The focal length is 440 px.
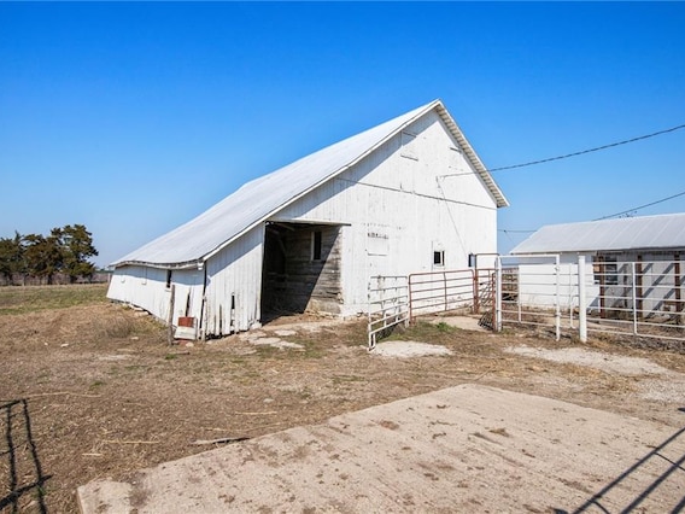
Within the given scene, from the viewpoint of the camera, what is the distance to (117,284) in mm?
26048

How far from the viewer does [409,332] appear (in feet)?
40.7

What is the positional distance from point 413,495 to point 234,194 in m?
25.5

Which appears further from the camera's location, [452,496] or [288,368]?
[288,368]

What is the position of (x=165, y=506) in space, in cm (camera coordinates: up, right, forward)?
(-202, -144, 355)

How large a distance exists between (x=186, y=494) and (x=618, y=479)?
380 cm

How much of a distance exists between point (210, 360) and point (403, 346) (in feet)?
14.8

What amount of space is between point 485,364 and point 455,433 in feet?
13.4

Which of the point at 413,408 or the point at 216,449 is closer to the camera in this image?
the point at 216,449

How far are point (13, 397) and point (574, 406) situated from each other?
8.26 meters

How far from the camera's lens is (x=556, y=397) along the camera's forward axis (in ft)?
21.5

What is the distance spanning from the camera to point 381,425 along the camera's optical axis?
524cm

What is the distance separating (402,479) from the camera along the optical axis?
12.9 ft

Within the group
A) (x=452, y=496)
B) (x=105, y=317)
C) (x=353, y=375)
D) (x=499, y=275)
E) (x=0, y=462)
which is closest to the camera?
(x=452, y=496)

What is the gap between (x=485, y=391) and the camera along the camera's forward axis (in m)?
6.74

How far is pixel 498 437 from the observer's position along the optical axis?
4.89 meters

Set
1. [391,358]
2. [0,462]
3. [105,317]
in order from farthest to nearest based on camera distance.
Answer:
[105,317] → [391,358] → [0,462]

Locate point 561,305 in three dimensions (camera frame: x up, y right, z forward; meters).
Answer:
(-2.13, 9.55, 19.20)

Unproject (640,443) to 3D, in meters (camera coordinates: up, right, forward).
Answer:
(-1.99, 3.19, 4.71)

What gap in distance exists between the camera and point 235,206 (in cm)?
2000

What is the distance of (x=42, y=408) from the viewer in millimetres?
6136

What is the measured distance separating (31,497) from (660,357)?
36.0ft

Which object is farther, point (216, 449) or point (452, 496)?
point (216, 449)
